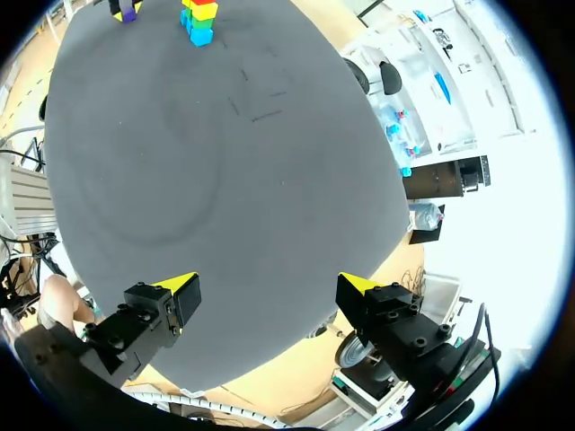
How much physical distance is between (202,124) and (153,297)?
0.802ft

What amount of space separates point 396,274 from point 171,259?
1930 millimetres

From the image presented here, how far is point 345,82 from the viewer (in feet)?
1.137

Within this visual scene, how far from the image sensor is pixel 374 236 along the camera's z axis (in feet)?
1.191

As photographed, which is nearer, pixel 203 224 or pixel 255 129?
pixel 203 224

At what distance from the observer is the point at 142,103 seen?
20.0cm

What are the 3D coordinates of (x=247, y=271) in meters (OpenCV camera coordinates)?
(-0.042, 0.089, 0.263)

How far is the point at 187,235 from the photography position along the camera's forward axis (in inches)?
9.15

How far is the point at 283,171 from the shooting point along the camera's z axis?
285mm

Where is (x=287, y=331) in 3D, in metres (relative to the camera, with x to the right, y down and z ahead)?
(0.019, 0.216, 0.286)

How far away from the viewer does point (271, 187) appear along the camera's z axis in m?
0.278

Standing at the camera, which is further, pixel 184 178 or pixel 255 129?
pixel 255 129

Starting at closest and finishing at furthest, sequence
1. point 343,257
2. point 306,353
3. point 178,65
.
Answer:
point 178,65
point 343,257
point 306,353

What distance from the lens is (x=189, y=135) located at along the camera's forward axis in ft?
0.760

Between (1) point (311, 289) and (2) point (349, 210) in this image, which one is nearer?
(1) point (311, 289)

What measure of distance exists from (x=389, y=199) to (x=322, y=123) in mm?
234

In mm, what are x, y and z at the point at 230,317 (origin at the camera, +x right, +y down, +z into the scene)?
(-70, 164, 251)

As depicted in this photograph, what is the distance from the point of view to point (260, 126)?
0.891ft

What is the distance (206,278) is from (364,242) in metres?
0.297

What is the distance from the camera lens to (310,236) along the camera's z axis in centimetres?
30.2

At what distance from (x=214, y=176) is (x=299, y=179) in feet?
0.427

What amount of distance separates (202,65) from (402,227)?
0.563 m

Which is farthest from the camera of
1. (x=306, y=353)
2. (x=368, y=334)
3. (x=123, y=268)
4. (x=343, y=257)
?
(x=306, y=353)
